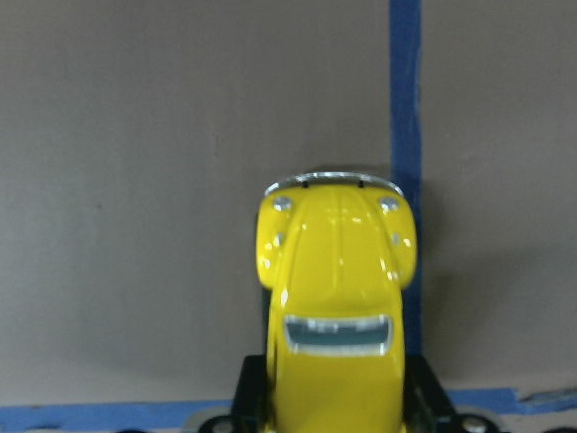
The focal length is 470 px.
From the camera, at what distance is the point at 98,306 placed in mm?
161

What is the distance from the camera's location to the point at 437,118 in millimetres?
152

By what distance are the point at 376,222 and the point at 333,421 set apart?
54mm

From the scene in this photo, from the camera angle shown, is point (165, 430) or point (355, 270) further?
point (165, 430)

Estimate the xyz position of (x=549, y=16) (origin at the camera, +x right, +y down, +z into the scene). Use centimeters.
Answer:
(8.3, -6.4, 14.7)

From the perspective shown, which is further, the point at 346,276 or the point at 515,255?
the point at 515,255

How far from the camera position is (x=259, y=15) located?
0.147m

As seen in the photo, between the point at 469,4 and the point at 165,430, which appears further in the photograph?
the point at 165,430

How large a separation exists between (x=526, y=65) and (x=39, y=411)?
203 millimetres

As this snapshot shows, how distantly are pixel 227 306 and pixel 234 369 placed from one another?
23mm

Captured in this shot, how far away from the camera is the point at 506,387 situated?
165 millimetres

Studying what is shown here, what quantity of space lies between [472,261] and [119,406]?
13.3 cm

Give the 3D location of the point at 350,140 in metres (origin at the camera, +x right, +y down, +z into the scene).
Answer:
(0.020, -0.025, 0.152)

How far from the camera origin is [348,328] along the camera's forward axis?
0.125 meters

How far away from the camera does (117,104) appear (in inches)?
5.98

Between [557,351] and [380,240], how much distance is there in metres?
0.086

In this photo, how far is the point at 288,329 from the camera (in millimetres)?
126

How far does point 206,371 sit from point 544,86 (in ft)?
0.486

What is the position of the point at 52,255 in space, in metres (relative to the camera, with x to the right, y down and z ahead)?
(-0.079, 0.013, 0.159)

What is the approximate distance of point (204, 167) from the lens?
15.4cm

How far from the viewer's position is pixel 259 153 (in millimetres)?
153
